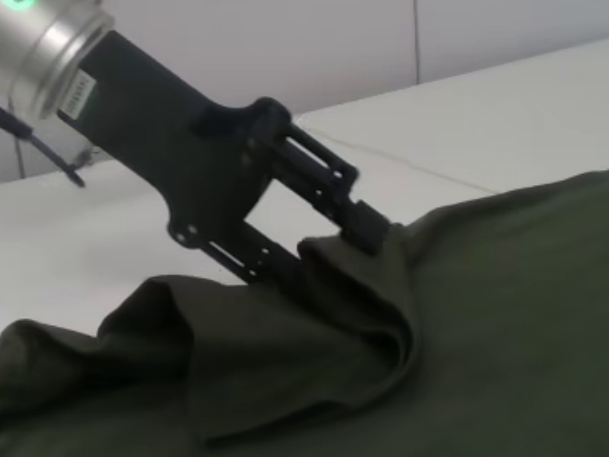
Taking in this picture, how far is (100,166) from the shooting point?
802 mm

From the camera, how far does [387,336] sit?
1.514 feet

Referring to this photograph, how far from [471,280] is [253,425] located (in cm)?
17.0

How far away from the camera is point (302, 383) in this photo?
430 mm

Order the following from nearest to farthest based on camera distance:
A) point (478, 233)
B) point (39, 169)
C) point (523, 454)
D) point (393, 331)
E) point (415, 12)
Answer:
point (523, 454) < point (393, 331) < point (478, 233) < point (39, 169) < point (415, 12)

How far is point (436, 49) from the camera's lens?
3.367ft

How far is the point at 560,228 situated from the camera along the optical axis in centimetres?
59.0

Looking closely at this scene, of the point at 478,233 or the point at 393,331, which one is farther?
the point at 478,233

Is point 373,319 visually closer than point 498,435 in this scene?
No

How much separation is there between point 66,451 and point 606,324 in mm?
242

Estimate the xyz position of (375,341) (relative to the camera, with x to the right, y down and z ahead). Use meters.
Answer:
(0.031, 0.050, 0.463)

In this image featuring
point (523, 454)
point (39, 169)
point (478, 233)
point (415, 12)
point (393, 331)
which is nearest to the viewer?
point (523, 454)

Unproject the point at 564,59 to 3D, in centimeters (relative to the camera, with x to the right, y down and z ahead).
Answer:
(26.2, -17.1, 103.9)

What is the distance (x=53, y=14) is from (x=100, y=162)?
379 mm

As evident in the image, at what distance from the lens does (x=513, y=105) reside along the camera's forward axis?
883mm

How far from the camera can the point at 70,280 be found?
0.58 meters

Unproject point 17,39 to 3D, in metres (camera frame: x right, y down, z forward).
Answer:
(-0.125, -0.082, 0.436)

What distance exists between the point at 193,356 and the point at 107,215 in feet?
0.92

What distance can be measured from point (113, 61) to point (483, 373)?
20.9 cm

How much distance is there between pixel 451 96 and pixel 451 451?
0.59 metres

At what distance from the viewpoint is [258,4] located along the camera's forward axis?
35.95 inches

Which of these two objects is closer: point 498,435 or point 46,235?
point 498,435

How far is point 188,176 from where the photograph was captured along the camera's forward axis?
45.6 centimetres
